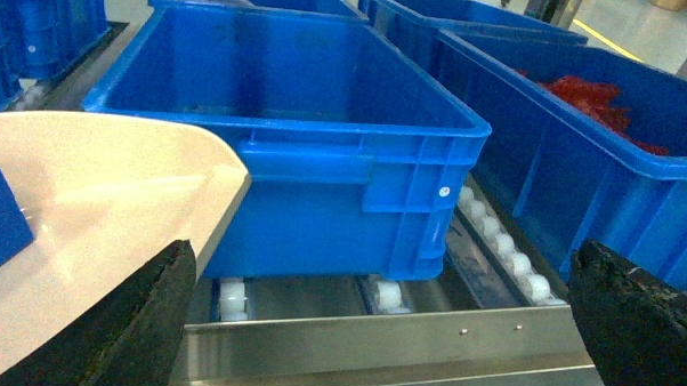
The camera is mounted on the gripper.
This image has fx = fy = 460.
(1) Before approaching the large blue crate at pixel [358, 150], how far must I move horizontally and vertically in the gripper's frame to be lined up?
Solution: To line the gripper up with the large blue crate at pixel [358, 150] in its own frame, it should move 0.9 cm to the right and 9.6 cm down.
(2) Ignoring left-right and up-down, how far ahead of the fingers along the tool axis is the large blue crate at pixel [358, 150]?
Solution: In the pointing direction, the distance still to close between the jaws and the large blue crate at pixel [358, 150] is 23.4 cm.
